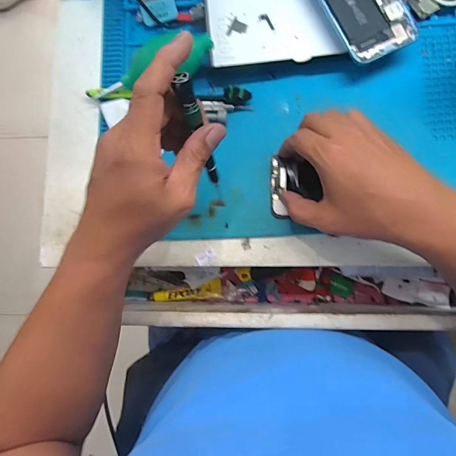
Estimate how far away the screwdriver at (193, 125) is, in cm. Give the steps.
Opposite edges: (178, 73), (221, 206)
True size across the view ≈ 11.9 cm
Apparent size = sqrt((221 - 178)^2 + (206 - 73)^2) = 140 px
Focal length ≈ 340 px
Depth = focal length * true size / apparent size = 340 * 11.9 / 140 = 28.9 cm
